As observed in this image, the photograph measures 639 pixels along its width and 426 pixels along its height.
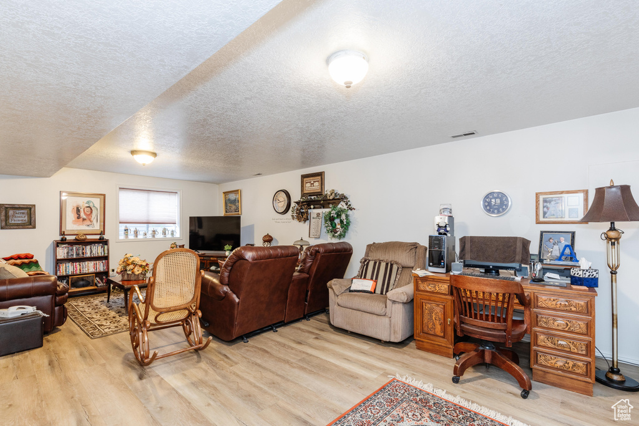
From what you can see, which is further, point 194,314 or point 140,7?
point 194,314

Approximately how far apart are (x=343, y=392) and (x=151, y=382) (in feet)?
5.40

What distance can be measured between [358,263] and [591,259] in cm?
297

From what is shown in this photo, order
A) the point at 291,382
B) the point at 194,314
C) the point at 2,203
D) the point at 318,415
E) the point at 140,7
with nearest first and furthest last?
the point at 140,7, the point at 318,415, the point at 291,382, the point at 194,314, the point at 2,203

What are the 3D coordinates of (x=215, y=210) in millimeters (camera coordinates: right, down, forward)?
(-2855, -69, 8430)

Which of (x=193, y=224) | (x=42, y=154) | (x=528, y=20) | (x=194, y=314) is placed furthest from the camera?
(x=193, y=224)

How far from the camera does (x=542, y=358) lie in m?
2.65

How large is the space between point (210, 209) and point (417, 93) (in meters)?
6.86

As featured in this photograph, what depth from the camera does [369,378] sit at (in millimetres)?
2723

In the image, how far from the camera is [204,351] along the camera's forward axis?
328 cm

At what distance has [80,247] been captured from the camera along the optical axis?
5.93m

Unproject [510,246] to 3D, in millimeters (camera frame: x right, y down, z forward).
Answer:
(2194, 387, 3520)

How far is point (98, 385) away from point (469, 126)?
4.45m

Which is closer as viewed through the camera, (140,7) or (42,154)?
(140,7)

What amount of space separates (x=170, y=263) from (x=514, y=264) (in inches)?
136

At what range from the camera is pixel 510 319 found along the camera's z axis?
245 cm

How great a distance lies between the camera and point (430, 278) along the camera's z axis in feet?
10.9

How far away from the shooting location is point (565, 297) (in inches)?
102

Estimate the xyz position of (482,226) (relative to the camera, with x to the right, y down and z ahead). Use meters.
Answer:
(2.07, 0.17, 3.92)

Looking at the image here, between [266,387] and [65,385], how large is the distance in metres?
1.69

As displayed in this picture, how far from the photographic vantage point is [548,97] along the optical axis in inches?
108

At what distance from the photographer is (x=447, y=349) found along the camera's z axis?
3.18m

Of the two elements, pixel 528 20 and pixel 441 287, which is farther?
pixel 441 287
